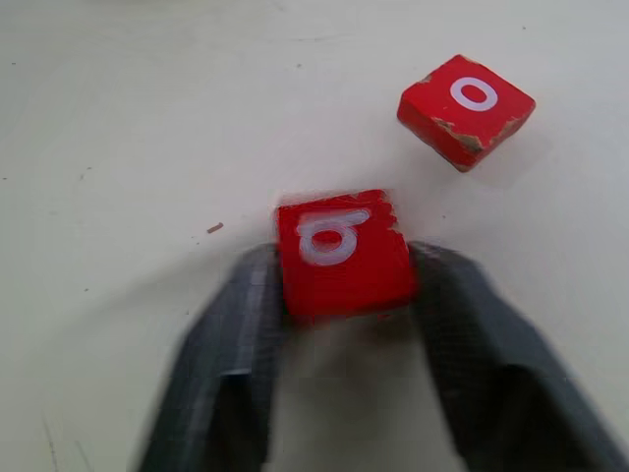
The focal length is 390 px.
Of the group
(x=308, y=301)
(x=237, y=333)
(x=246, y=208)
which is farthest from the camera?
(x=246, y=208)

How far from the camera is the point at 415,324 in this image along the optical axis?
0.099 metres

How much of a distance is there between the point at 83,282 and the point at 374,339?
0.256 ft

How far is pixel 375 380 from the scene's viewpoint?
0.090 meters

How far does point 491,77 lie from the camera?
0.121 metres

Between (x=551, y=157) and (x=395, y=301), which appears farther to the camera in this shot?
(x=551, y=157)

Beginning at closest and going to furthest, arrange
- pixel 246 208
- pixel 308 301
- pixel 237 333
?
pixel 237 333, pixel 308 301, pixel 246 208

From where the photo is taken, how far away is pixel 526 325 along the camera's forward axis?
0.066m

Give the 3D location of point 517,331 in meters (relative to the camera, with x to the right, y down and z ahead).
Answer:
(0.035, 0.016, 0.064)

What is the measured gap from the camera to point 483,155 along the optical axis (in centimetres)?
11.5

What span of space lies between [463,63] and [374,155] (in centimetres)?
4.2

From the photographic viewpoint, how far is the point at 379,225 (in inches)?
3.80

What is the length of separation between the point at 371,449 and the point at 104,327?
0.070 m

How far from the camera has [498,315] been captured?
0.067m

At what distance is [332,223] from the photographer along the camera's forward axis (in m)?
0.097

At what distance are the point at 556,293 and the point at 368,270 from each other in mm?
52

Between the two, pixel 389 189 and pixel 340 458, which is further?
pixel 389 189

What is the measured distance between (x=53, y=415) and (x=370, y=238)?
84 mm

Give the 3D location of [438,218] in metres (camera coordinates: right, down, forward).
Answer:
(0.037, -0.005, 0.111)

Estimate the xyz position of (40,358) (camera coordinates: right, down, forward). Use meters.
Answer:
(-0.066, 0.030, 0.094)

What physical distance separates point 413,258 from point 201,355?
5.4 centimetres

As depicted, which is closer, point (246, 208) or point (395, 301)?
point (395, 301)

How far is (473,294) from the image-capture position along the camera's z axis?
0.232 ft
